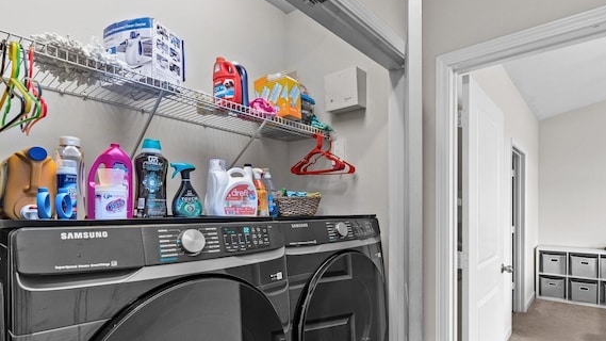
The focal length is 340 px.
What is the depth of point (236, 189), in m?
1.180
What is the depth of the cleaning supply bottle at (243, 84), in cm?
132.7
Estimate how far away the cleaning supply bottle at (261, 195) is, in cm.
130.9
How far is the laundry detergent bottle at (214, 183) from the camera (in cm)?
116.9
